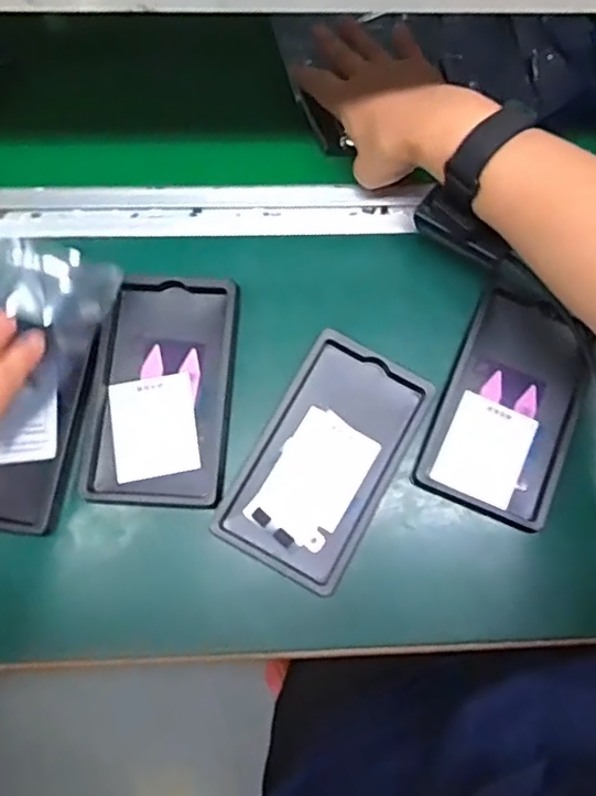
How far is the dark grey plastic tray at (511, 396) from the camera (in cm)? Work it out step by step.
Edges: (546, 314), (470, 507)
Physical size parallel to the image plane ≈ 14.8 cm
Size in the image = sqrt((546 - 470)^2 + (507 - 314)^2) = 207 px
Focal length ≈ 660 px
Depth = focal length * physical size / size in the image = 660 * 14.8 / 207 = 47.2 cm
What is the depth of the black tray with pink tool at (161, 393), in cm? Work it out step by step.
Edges: (174, 280), (151, 506)
Physical size parallel to the image plane ≈ 15.9 cm
Size in the image = sqrt((174 - 151)^2 + (506 - 280)^2) = 227 px
Depth = focal length * physical size / size in the image = 660 * 15.9 / 227 = 46.2 cm
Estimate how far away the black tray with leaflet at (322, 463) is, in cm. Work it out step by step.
Edges: (386, 358), (270, 567)
Physical size parallel to the image plane ≈ 16.4 cm
Size in the image = sqrt((386 - 270)^2 + (567 - 358)^2) = 239 px
Depth = focal length * physical size / size in the image = 660 * 16.4 / 239 = 45.3 cm
